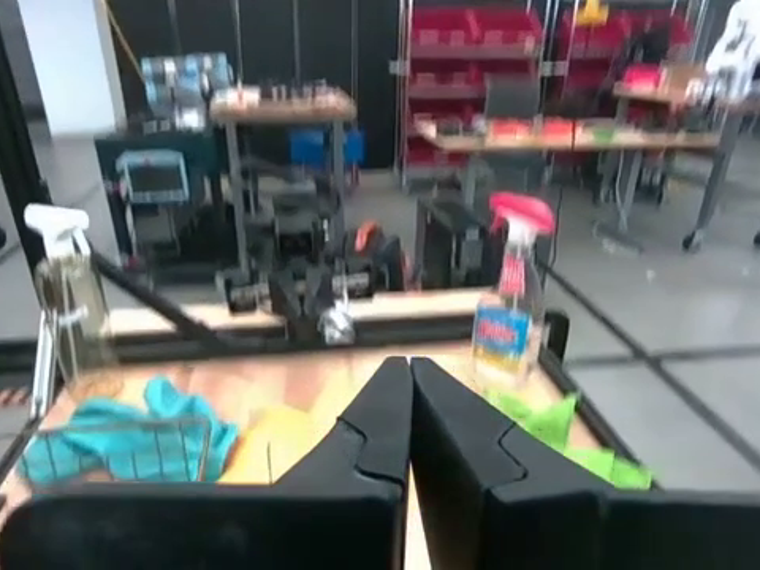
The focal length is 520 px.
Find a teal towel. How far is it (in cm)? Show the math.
Location: (141, 444)
Opposite edges: (50, 432), (237, 427)
Size in pixels = √((237 - 50)² + (432 - 427)²) = 187 px
Actual size ≈ 22.1 cm
Distance from the camera = focal length × actual size / size in pixels = 520 × 22.1 / 187 = 61.5 cm
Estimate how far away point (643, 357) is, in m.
2.281
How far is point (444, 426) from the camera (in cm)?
7.6
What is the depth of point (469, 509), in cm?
6.7
